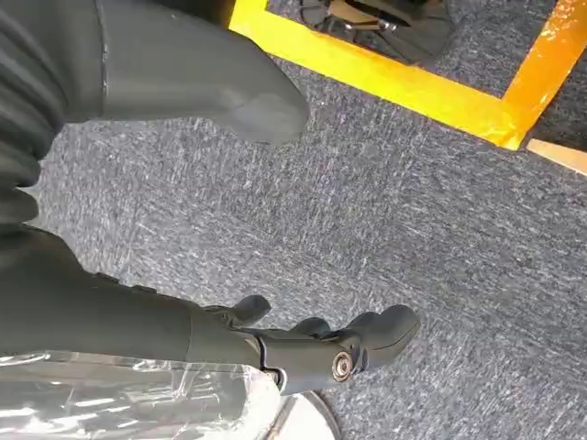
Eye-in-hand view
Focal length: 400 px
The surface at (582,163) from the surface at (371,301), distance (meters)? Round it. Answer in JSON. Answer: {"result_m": 0.50}
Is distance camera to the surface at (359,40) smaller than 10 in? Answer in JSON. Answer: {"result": false}
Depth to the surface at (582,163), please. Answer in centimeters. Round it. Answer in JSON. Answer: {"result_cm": 30}
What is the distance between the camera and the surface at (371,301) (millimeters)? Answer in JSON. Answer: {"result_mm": 750}
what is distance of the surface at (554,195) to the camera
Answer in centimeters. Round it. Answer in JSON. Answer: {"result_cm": 58}
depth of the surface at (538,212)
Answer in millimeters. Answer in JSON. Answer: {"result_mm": 596}
